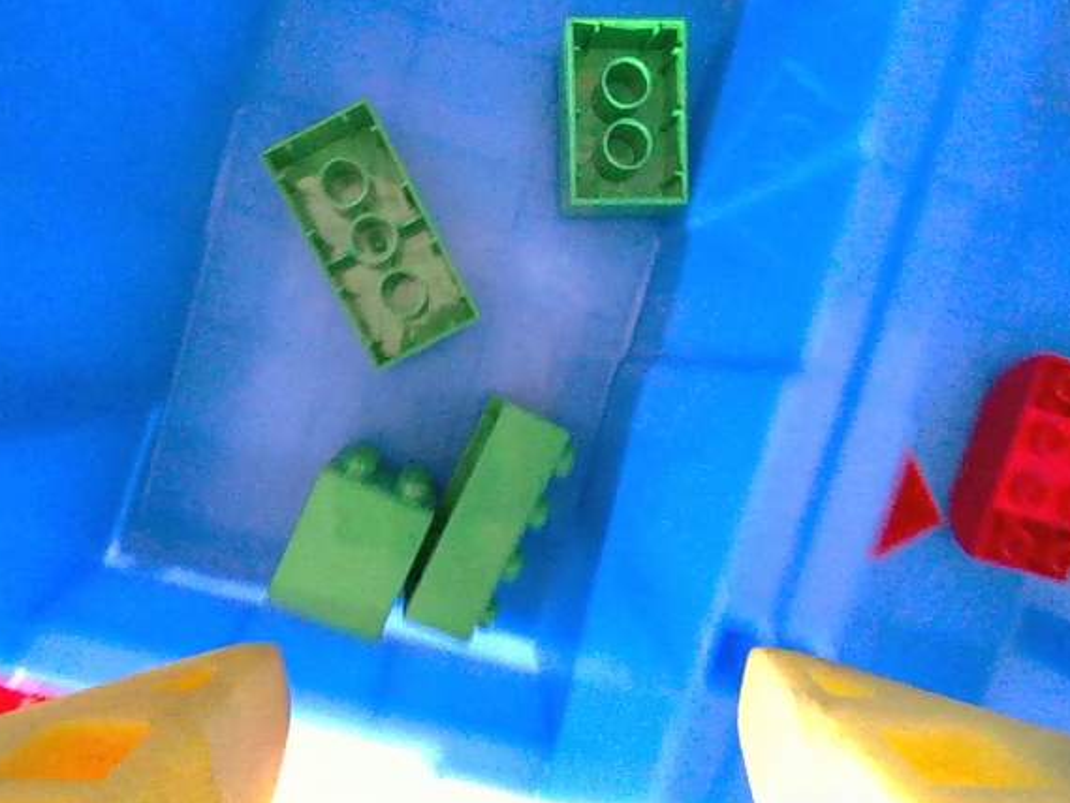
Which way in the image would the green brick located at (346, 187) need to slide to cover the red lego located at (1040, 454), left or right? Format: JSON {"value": "right"}
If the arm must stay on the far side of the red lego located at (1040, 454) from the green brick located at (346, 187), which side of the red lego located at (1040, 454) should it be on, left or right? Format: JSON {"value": "right"}
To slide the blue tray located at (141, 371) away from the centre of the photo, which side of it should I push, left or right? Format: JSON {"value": "right"}
